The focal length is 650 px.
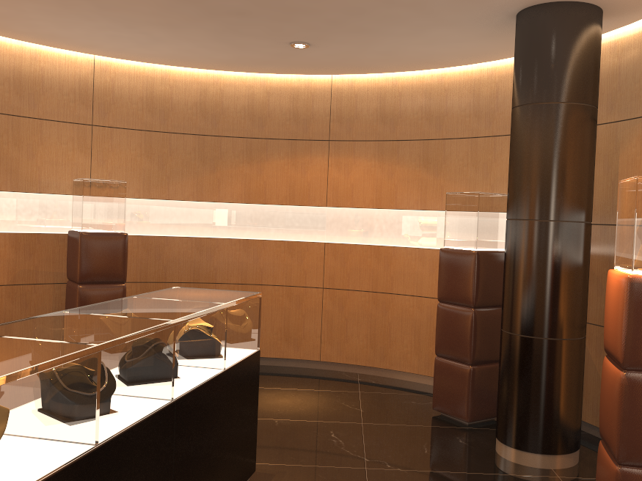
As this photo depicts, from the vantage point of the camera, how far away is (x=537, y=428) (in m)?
4.60

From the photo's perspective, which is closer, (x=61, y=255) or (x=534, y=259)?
(x=534, y=259)

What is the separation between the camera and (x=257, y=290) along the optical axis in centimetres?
745

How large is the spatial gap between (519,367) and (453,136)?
281cm

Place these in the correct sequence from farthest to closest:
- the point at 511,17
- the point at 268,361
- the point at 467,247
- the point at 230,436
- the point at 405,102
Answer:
1. the point at 268,361
2. the point at 405,102
3. the point at 467,247
4. the point at 511,17
5. the point at 230,436

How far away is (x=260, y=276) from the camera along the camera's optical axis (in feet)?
24.4

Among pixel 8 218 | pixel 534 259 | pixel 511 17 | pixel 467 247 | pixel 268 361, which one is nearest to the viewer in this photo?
pixel 534 259

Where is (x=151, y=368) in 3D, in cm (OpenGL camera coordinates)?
(-72, -54, -279)

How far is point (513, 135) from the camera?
478cm

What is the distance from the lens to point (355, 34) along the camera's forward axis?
220 inches

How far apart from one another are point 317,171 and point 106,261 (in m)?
2.48

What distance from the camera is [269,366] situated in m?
7.46

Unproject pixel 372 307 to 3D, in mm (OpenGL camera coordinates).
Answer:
(568, -740, -7167)

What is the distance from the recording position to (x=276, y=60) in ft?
21.8

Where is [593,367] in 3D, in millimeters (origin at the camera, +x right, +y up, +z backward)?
(2260, -1057, -5341)

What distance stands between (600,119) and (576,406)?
7.74 feet

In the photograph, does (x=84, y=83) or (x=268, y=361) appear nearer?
(x=84, y=83)

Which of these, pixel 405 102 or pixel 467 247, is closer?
pixel 467 247

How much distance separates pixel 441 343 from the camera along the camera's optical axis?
5764mm

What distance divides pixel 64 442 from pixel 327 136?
18.1 feet

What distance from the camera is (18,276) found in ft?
21.5

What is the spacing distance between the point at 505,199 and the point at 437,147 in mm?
1334

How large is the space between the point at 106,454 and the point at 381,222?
4.98m
